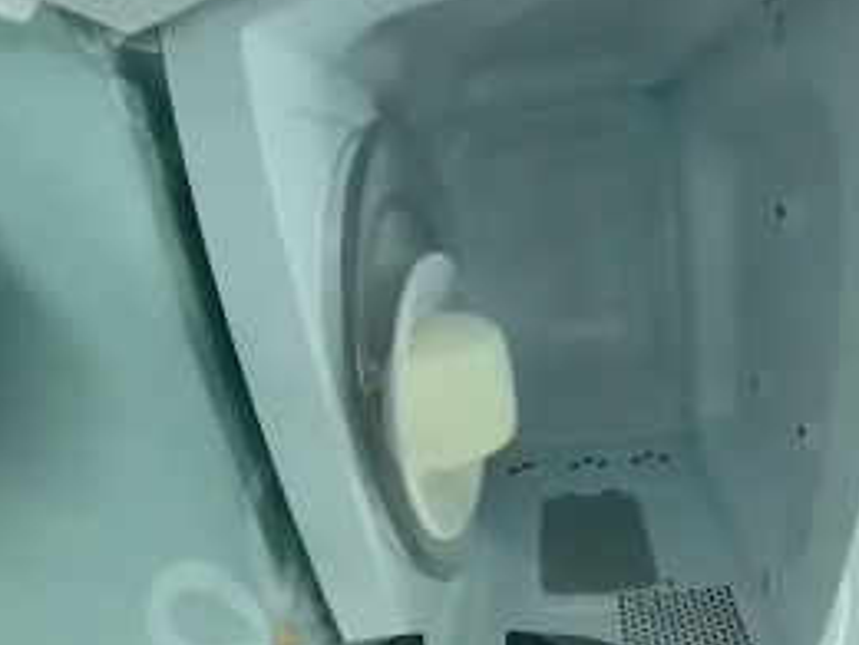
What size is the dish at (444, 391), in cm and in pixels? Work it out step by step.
Real span ≈ 6.8 cm
Edges: (442, 309), (466, 465)
Span in pixels = √((466 - 442)² + (465 - 309)²) = 158 px
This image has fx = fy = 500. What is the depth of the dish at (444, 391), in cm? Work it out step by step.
Depth = focal length × real span / span in pixels = 500 × 6.8 / 158 = 21.5 cm
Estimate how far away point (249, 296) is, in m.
0.149
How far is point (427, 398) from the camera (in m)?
0.197
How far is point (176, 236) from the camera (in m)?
0.156
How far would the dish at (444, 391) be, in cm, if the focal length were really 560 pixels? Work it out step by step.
Depth = focal length × real span / span in pixels = 560 × 6.8 / 158 = 24.1 cm
